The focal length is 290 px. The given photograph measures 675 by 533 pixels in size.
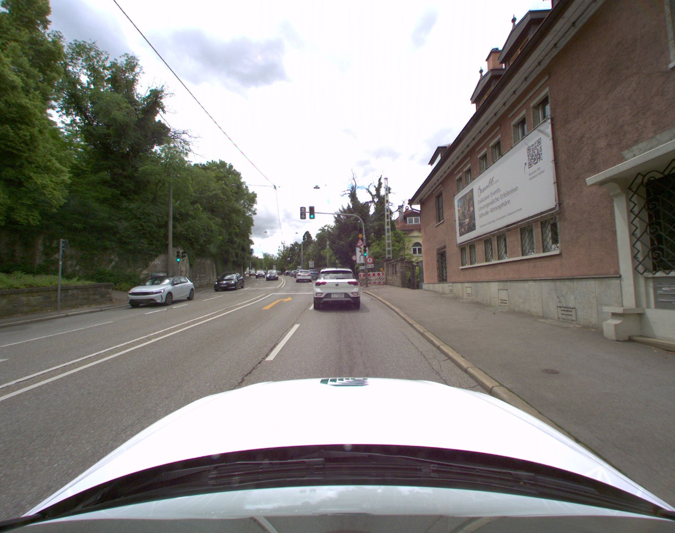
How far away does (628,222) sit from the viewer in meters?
4.93

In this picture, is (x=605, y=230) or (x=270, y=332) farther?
(x=270, y=332)

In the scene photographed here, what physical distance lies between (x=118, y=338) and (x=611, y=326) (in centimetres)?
1036

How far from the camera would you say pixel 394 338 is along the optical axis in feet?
21.7

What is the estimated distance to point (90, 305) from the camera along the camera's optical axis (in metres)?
14.0

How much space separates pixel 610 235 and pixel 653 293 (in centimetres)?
121

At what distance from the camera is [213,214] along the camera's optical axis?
37.0 metres

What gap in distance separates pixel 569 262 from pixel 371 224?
29975 millimetres

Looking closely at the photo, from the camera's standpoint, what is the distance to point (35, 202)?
45.5ft

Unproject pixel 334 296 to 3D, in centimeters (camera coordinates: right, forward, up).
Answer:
(-11, 1019, -105)

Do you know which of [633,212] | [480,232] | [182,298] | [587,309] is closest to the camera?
[633,212]

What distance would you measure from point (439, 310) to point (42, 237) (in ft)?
79.9

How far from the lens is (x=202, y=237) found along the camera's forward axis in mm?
26461

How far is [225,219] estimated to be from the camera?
33228 mm

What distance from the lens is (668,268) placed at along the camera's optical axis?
4.36m

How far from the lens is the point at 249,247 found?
5089 centimetres

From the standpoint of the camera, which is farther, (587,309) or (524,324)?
(524,324)

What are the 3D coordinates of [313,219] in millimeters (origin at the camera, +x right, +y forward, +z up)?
(-1825, 22670, 3622)

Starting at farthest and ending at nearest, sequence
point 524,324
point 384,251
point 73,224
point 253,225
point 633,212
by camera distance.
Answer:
point 253,225
point 384,251
point 73,224
point 524,324
point 633,212

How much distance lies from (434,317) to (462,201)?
5.75 metres

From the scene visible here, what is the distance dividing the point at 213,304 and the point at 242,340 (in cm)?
893

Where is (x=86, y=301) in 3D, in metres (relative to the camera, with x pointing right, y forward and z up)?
(-11.76, 13.76, -1.63)

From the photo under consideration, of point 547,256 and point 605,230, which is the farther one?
point 547,256
